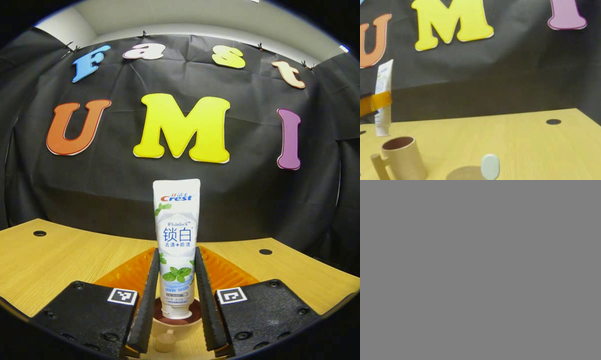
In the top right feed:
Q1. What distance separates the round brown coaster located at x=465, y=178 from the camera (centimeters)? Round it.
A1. 31

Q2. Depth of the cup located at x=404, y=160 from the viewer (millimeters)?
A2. 288

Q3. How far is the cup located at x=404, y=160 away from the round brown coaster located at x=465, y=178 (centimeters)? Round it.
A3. 12

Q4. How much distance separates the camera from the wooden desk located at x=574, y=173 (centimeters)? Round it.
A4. 27

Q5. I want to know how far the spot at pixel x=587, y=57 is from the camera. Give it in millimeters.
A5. 596

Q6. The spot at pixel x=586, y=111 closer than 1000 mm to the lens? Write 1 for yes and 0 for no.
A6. 1

